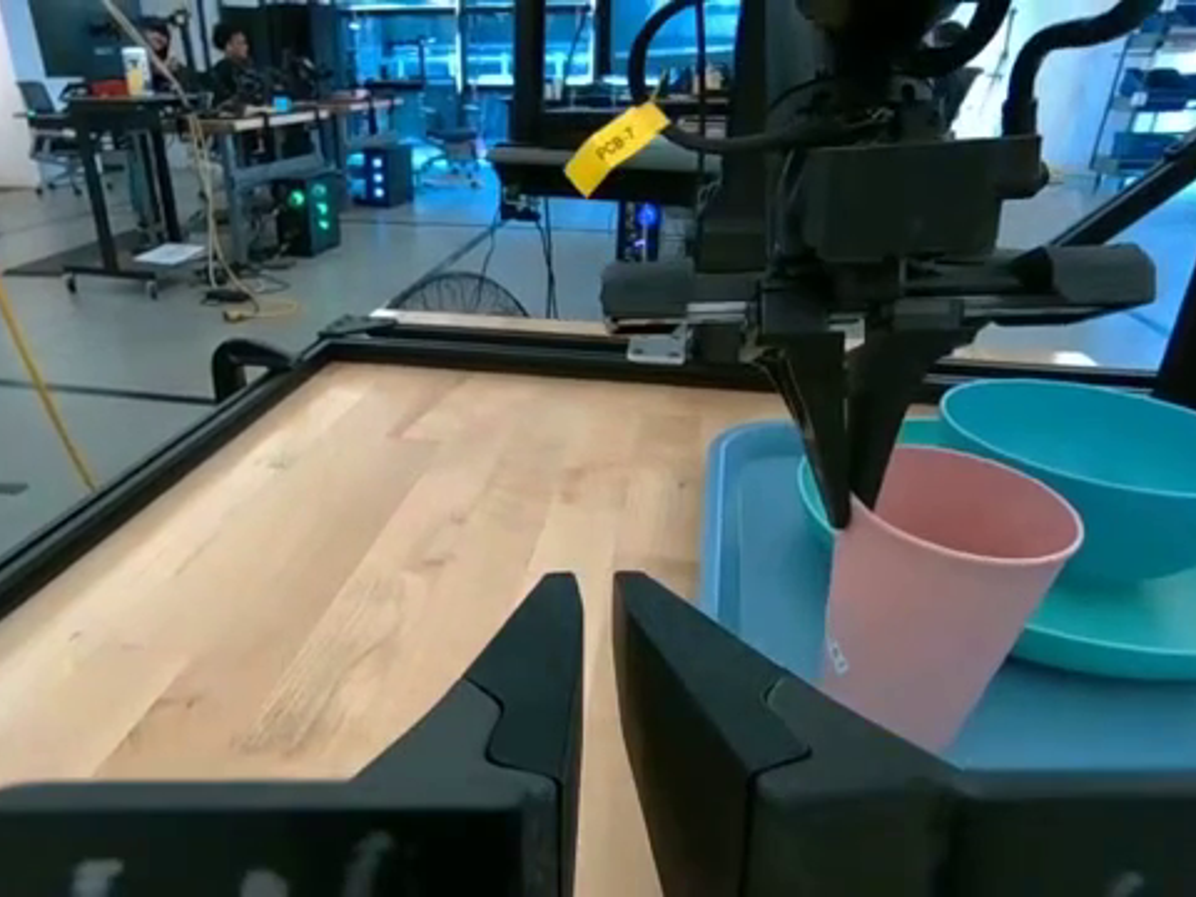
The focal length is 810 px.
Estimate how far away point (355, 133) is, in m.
4.95
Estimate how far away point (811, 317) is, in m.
0.28
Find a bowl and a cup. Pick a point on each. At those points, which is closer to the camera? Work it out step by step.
Bowl: pixel (1184, 457), depth ≈ 42.8 cm
Cup: pixel (950, 559), depth ≈ 27.1 cm
Comparison: 27.1 < 42.8
Closer to the camera: cup
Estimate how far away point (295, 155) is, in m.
4.58
